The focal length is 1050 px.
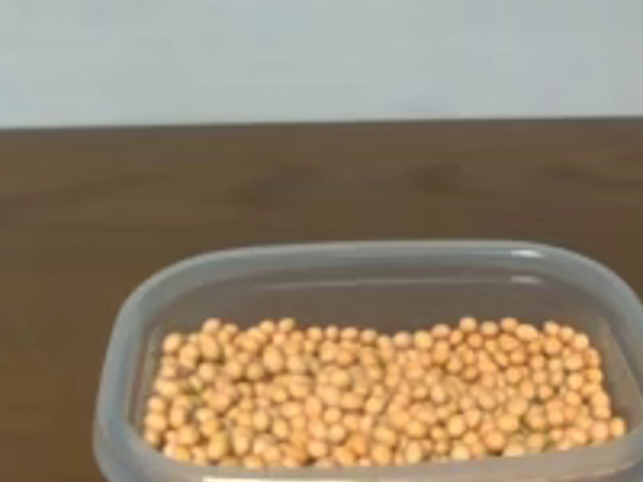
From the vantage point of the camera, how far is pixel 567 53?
1.997 feet

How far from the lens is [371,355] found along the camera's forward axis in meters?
0.33

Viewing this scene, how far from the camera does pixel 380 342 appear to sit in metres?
0.33

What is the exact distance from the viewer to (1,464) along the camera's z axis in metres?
0.37

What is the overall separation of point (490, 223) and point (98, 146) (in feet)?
0.75

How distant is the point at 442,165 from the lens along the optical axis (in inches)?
22.43

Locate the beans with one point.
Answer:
(384, 390)

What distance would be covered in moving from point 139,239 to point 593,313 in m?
0.25

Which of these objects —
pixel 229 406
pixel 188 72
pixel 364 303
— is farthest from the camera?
pixel 188 72

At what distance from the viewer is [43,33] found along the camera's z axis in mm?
590

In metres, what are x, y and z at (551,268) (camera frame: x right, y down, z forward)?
(0.077, 0.009, 0.340)

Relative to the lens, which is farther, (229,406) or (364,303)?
(364,303)

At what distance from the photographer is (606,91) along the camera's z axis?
24.51 inches

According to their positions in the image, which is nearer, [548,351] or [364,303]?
[548,351]

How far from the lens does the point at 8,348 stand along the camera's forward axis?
43.2 cm

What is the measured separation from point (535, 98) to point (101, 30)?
9.88 inches

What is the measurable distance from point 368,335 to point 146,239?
0.20m

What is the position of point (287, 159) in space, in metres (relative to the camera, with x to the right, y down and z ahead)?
(-0.016, -0.044, 0.579)
